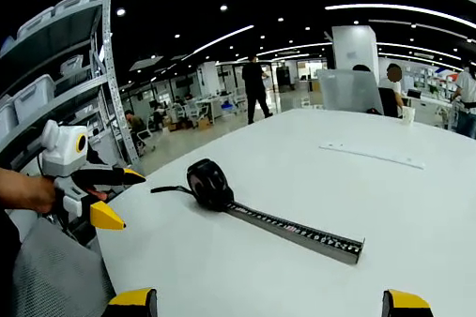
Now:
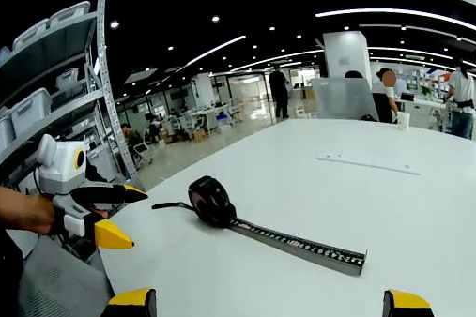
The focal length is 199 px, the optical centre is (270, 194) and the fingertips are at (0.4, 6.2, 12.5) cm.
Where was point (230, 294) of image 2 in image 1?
[223, 278]
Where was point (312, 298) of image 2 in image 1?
[306, 285]
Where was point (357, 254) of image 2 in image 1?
[354, 242]
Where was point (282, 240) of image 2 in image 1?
[278, 225]
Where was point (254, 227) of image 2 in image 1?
[251, 211]
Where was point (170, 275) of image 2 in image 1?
[166, 257]
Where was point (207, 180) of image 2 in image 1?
[206, 163]
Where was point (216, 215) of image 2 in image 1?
[213, 198]
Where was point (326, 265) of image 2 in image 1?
[322, 252]
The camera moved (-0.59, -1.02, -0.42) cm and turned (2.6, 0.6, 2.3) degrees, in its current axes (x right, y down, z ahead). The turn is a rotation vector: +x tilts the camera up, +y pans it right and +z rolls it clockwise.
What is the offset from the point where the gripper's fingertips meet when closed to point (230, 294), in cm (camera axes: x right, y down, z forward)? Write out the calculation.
Same point in image 1: (223, 278)
Lens distortion: too large to triangulate
Depth ≈ 22.4 cm
Right of the camera ≈ -5.0 cm
Down from the camera ≈ 12.7 cm
From the fingertips = (right, down, depth) - fingertips = (-5.0, 12.7, 22.4) - (0.4, 6.2, 12.5) = (-5.4, 6.5, 9.9) cm
Between the fingers? no
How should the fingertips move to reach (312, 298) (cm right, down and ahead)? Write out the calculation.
Same point in image 1: (306, 285)
Lens distortion: too large to triangulate
Depth ≈ 20.2 cm
Right of the camera ≈ 4.8 cm
Down from the camera ≈ 12.0 cm
From the fingertips = (right, down, depth) - fingertips = (4.8, 12.0, 20.2) - (0.4, 6.2, 12.5) = (4.4, 5.8, 7.7) cm
Between the fingers? no
